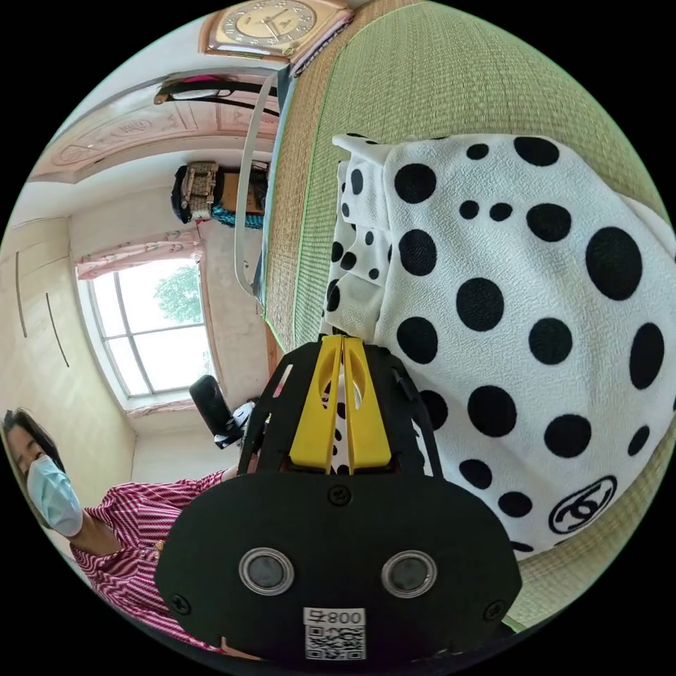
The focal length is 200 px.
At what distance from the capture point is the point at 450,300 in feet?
0.241

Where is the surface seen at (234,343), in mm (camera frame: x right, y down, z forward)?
(-1237, -23, 2226)

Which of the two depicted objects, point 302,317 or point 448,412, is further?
point 302,317

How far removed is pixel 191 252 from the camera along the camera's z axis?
1.430m

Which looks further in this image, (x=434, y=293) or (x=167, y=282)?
(x=167, y=282)

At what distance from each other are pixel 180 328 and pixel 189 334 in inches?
5.29

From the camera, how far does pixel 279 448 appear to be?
0.062 meters

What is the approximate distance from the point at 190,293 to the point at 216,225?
2.574ft

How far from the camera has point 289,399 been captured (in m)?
0.079

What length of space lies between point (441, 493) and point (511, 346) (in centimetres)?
5.5

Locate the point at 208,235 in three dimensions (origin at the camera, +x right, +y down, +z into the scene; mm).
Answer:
(-1210, -1043, 1457)

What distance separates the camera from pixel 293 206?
23.9 centimetres

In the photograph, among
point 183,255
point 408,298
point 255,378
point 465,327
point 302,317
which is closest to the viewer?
point 465,327

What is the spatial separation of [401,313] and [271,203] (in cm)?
41.0

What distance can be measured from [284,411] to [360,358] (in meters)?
0.047

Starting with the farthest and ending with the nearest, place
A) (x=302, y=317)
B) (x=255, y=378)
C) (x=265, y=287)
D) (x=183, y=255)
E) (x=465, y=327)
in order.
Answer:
(x=255, y=378), (x=183, y=255), (x=265, y=287), (x=302, y=317), (x=465, y=327)

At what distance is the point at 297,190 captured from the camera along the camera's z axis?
0.221m

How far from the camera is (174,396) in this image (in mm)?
2159

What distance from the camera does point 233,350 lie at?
7.417 feet

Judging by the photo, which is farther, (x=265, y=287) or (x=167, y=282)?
(x=167, y=282)

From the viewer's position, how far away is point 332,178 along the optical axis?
0.143m

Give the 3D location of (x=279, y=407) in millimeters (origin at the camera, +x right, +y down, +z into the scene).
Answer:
(-23, 25, 76)

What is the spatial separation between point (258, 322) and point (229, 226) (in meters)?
1.123
